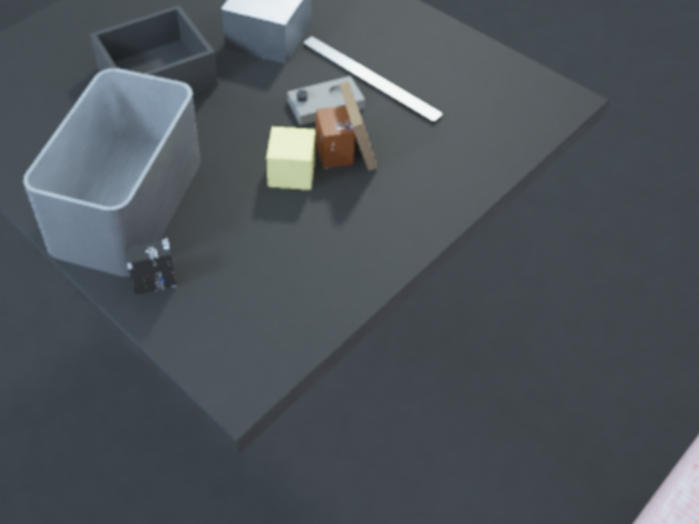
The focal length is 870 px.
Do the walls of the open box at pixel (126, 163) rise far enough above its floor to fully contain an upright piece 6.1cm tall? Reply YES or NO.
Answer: YES
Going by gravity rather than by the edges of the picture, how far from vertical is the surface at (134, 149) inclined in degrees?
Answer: 90°
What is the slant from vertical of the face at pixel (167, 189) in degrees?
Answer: 0°
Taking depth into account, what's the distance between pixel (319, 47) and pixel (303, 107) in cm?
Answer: 13.8cm
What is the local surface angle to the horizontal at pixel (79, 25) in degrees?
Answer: 0°
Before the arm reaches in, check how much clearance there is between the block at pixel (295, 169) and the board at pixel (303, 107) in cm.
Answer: 6.0cm
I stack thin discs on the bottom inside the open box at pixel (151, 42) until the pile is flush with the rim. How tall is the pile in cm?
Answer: 5.4cm
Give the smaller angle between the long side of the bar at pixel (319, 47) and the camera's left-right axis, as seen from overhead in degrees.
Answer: 42°
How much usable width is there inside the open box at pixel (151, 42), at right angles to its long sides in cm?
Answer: 10.6cm
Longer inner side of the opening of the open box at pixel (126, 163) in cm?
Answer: 20.0cm
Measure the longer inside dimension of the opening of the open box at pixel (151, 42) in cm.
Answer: 12.0cm
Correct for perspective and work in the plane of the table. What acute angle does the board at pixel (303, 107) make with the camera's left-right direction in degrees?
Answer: 22°
